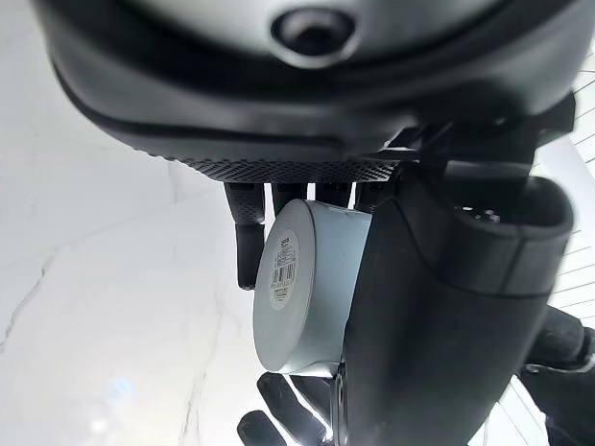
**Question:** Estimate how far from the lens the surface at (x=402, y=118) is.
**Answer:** About 5.5 cm.

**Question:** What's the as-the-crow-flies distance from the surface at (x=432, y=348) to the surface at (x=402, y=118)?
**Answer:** About 4.7 cm.

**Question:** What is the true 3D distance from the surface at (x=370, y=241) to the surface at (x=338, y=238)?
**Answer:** About 2.3 cm.

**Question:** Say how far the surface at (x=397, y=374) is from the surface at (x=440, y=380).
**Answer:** About 0.9 cm.

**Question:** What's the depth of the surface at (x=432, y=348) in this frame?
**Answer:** About 5.8 cm.

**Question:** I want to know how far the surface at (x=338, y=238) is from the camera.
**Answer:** About 9.4 cm.

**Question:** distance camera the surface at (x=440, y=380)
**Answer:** About 6.0 cm.

